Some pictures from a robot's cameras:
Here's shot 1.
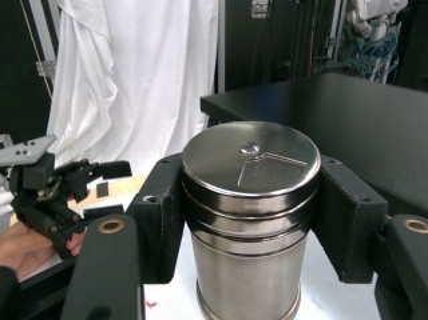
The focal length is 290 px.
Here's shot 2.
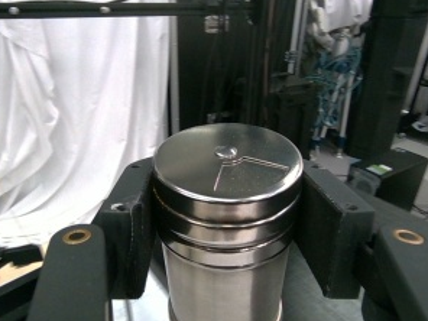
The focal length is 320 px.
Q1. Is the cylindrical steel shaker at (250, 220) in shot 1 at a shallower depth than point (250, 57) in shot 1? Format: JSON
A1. {"value": true}

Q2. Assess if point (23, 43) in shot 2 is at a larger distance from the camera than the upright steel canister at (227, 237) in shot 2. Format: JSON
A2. {"value": true}

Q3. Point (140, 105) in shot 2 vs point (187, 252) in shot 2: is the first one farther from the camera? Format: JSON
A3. {"value": true}

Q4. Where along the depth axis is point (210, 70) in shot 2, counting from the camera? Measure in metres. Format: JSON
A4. {"value_m": 1.991}

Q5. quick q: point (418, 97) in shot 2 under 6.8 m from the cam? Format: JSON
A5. {"value": true}

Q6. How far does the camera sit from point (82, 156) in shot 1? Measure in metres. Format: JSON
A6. {"value_m": 1.647}

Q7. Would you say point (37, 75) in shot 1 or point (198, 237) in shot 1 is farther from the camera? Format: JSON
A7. {"value": "point (37, 75) in shot 1"}

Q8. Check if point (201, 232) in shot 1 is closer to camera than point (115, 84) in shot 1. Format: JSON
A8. {"value": true}

